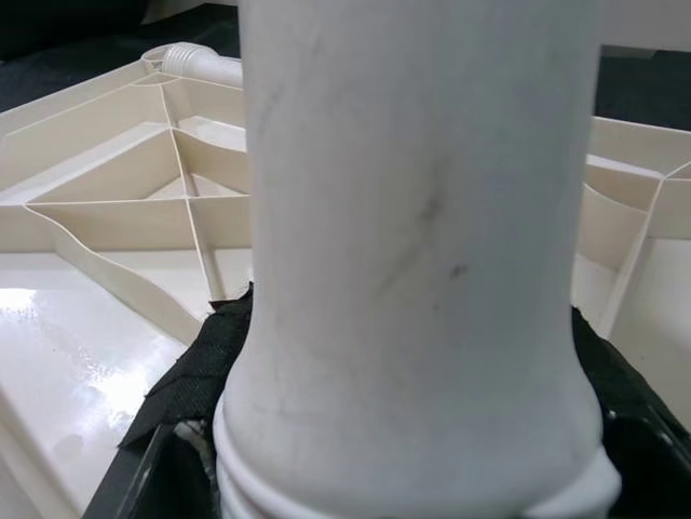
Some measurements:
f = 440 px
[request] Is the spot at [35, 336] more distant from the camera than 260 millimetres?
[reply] No
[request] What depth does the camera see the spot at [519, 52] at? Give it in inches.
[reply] Approx. 2 inches
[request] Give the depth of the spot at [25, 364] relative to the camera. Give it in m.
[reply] Approx. 0.17 metres
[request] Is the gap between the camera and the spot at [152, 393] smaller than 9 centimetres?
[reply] Yes
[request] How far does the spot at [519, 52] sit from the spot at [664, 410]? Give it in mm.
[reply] Approx. 54 millimetres
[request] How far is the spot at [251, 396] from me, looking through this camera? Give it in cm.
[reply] Approx. 6 centimetres
